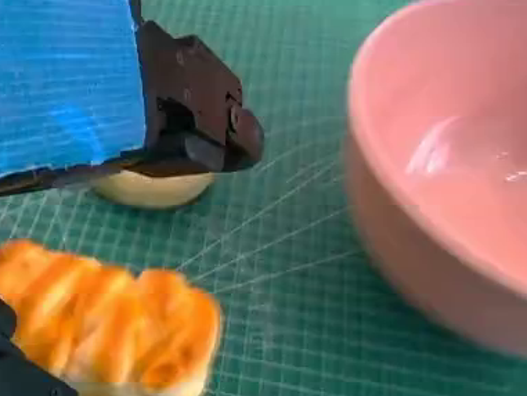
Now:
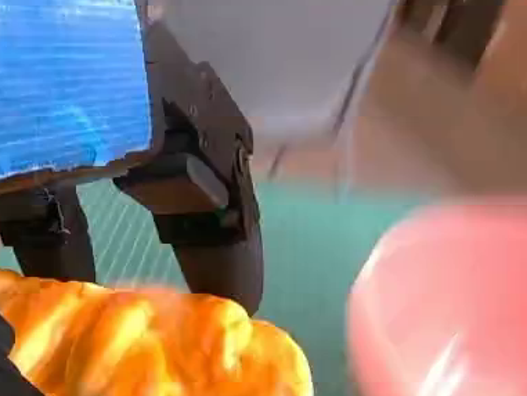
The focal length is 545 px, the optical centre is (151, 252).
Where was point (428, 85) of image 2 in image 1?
out of view
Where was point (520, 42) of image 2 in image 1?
out of view
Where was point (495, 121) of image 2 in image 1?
out of view
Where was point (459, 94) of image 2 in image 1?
out of view
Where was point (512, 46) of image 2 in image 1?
out of view
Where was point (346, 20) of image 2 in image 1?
out of view
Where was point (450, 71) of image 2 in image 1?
out of view
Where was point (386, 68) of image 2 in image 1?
out of view
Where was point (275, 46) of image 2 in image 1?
out of view
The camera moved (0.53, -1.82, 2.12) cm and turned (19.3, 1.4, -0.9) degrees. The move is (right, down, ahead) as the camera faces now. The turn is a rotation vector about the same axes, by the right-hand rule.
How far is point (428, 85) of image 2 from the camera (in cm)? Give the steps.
Match in image 1: out of view, so can't triangulate
Depth by eye ~ 237.1 cm
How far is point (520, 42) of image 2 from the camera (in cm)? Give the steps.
Match in image 1: out of view, so can't triangulate
Depth by eye ~ 200.0 cm
